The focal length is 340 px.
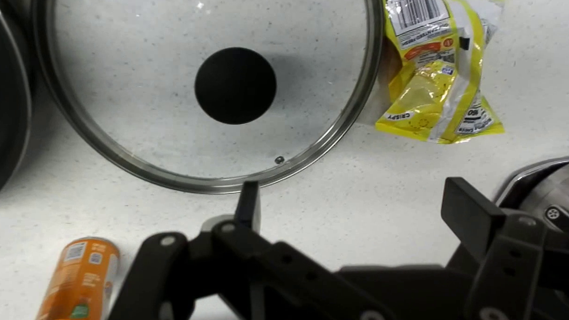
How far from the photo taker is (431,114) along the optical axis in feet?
1.01

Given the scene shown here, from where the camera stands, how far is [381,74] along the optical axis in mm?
339

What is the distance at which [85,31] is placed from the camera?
0.847 ft

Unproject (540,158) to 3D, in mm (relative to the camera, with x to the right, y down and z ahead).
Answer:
(362, -3, 476)

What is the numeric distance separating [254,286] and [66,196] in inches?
12.38

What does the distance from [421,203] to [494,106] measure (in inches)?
6.07

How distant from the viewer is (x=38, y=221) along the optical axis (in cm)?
34.2

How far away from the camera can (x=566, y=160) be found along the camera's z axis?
477mm

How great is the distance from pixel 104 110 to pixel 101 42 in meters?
0.06

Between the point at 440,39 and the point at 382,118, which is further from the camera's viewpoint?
the point at 382,118

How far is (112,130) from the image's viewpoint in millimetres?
307

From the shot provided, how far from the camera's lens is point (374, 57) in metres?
0.32

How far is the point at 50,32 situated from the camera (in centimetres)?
24.9

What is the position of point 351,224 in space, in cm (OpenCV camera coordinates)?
(9.0, 8.7, 46.1)

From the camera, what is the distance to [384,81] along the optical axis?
13.55 inches

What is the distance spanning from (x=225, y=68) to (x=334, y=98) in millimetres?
143

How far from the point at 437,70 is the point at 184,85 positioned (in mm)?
224

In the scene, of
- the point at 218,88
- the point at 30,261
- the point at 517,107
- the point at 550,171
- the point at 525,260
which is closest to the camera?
the point at 525,260

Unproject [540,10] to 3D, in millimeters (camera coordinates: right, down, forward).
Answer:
(261, -152, 342)

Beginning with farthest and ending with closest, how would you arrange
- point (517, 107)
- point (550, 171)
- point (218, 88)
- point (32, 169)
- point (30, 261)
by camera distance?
point (550, 171)
point (517, 107)
point (30, 261)
point (32, 169)
point (218, 88)

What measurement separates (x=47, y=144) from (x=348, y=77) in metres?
0.28

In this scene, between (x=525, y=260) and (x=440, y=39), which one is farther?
(x=440, y=39)

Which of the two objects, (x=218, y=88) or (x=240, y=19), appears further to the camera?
(x=240, y=19)
